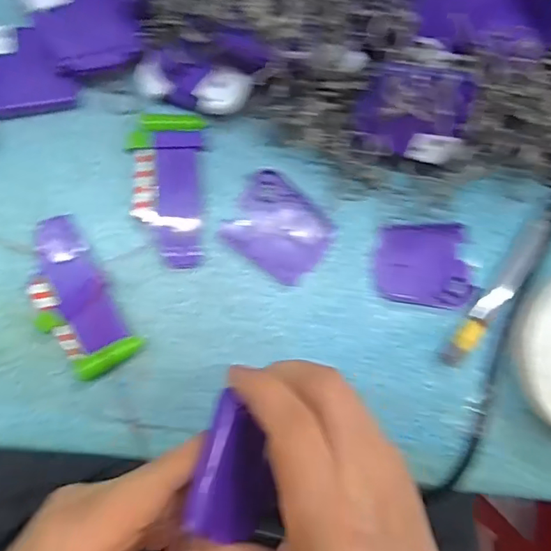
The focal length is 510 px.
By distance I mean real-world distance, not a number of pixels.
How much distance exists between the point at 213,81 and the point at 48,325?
0.541ft

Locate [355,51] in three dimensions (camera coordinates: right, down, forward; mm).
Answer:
(44, -124, 274)

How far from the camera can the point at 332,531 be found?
19.2 cm

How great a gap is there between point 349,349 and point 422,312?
0.05m

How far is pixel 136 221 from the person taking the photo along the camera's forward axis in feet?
0.97

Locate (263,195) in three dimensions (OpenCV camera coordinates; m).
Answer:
(-0.007, -0.049, 0.307)

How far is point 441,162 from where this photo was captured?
296 mm

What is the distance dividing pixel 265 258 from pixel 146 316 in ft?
0.25

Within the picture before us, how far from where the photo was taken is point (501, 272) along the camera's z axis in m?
0.32

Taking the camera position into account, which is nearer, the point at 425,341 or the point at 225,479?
the point at 225,479

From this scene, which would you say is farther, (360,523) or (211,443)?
(211,443)

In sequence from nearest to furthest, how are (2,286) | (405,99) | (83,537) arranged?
(83,537)
(405,99)
(2,286)

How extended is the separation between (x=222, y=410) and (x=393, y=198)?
175mm

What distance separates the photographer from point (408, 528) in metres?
0.22

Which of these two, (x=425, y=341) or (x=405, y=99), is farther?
(x=425, y=341)

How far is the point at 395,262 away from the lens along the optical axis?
319 mm

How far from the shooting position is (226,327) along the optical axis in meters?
0.30

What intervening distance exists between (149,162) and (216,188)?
1.66 inches

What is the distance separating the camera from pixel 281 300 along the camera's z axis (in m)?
0.31

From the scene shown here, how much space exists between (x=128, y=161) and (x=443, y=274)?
20.3 cm

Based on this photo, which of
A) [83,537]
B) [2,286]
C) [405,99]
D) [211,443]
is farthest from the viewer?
[2,286]

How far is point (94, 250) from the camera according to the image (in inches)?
11.46

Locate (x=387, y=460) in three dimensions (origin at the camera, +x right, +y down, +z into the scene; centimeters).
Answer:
(4.7, 7.7, 21.7)
